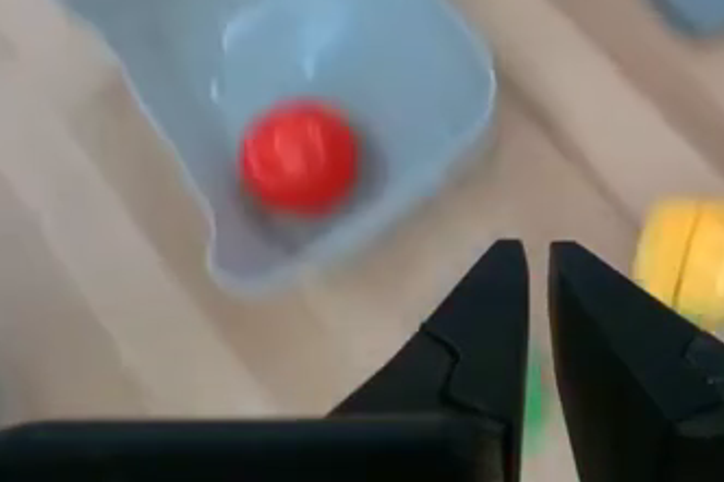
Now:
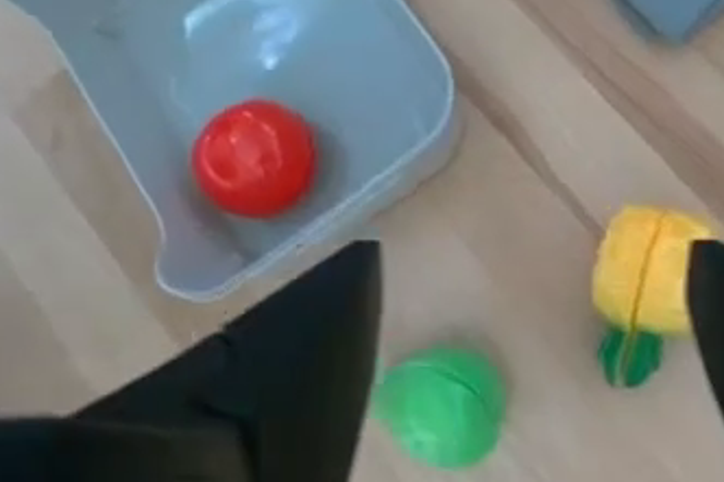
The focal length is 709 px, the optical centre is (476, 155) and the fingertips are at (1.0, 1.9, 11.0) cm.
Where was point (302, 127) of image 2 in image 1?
[342, 125]
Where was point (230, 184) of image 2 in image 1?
[277, 181]
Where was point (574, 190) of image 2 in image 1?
[610, 182]
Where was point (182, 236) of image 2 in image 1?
[232, 233]
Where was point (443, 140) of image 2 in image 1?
[485, 136]
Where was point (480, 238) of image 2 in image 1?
[519, 231]
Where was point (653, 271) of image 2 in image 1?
[693, 261]
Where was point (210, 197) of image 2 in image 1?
[258, 194]
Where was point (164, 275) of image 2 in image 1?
[216, 272]
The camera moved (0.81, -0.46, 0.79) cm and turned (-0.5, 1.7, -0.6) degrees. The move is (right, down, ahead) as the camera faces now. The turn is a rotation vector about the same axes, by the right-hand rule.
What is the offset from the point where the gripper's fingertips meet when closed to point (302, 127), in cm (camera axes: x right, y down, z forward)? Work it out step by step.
In image 1: (342, 125)
Lens distortion: small, but the point shifts too little to triangulate reliably
Depth ≈ 31.8 cm
Right of the camera = (x - centre x) * depth / focal length = (302 - 476) * 31.8 / 709 = -7.8 cm
Down from the camera = (y - centre y) * depth / focal length = (127 - 155) * 31.8 / 709 = -1.3 cm
From the fingertips = (right, down, depth) - fingertips = (-7.8, -1.3, 31.8) - (1.0, 1.9, 11.0) = (-8.8, -3.2, 20.8) cm
Is that point where the fingertips would close? no
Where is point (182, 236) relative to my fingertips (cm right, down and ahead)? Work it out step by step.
In image 1: (232, 233)
Lens distortion: small
Without the rotation = (232, 233) rotated by (0.5, -1.7, 0.6) degrees = (208, 225)
Shift in x = 208 - 182 = 26 px
Pixels from centre = 208 - 476 = -268 px
Depth = (focal length * move right - pixels from centre * move ahead) / shift = (709 * 0.81 - (-268) * 0.79) / 26 = (574.29 - (-211.72)) / 26 = 786.01 / 26 = 30.2 cm
Right of the camera = (x - centre x) * depth / focal length = (182 - 476) * 30.2 / 709 = -12.5 cm
Down from the camera = (y - centre y) * depth / focal length = (236 - 155) * 30.2 / 709 = 3.5 cm
From the fingertips = (right, down, depth) - fingertips = (-12.5, 3.5, 30.2) - (1.0, 1.9, 11.0) = (-13.5, 1.6, 19.2) cm
Is that point where the fingertips would close? no
